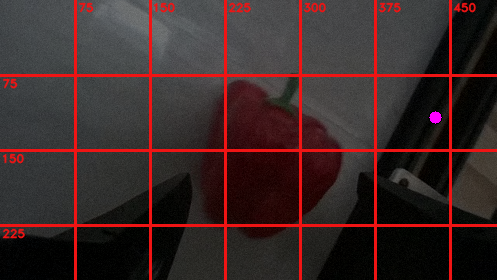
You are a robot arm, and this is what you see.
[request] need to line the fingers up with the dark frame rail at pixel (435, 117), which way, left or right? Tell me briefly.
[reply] Right, that's it.
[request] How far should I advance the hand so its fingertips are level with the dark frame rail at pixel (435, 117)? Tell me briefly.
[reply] 130 millimetres or so.
